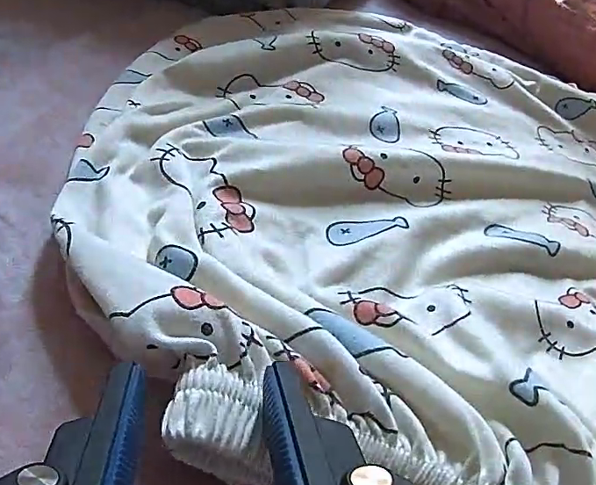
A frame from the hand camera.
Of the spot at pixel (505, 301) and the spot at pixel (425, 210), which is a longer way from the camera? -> The spot at pixel (425, 210)
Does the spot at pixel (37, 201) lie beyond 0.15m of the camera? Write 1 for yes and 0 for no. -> 1
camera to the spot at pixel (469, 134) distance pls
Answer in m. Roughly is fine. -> 0.28m
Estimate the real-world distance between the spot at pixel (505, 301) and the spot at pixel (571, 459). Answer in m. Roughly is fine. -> 0.07m
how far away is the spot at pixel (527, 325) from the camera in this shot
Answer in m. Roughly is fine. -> 0.18m
